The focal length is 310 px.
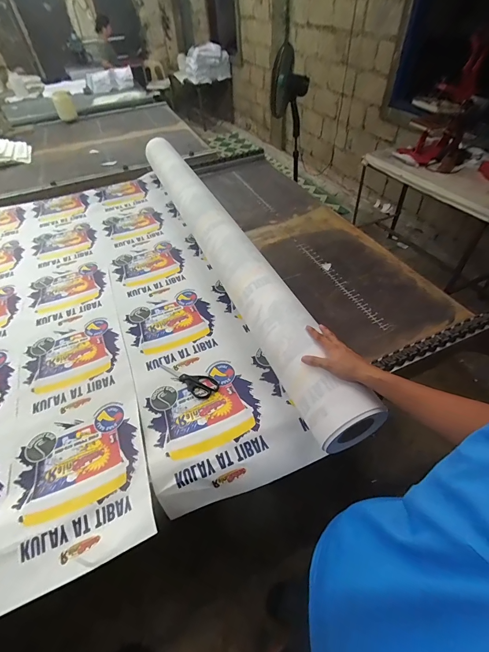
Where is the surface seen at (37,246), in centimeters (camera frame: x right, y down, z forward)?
(-97.0, -37.3, 145.8)

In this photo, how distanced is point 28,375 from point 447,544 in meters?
1.051

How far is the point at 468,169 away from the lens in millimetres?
1632

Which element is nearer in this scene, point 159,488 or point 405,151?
point 159,488

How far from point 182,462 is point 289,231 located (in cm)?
103.2

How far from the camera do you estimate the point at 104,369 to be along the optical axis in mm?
925

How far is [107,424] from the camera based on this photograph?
801mm

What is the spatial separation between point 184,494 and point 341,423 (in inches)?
14.98

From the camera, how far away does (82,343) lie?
99.9cm

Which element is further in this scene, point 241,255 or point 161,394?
point 241,255

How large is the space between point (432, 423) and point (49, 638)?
1.480 m

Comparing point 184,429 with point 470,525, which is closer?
point 470,525

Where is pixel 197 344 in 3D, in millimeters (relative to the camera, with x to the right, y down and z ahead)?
(-146, 58, 969)

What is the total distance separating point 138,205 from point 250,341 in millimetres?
1160

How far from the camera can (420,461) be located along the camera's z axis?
1485 mm

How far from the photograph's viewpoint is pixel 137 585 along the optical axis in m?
1.236

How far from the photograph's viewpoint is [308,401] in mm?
660

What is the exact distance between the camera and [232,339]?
0.975 meters

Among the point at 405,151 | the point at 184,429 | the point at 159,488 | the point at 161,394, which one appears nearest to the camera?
the point at 159,488

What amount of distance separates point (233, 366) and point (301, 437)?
0.276 m

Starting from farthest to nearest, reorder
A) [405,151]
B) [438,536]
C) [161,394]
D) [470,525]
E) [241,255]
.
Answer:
[405,151]
[241,255]
[161,394]
[438,536]
[470,525]

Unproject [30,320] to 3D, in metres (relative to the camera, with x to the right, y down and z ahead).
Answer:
(-0.747, -0.019, 1.086)

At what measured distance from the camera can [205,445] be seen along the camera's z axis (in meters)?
0.729
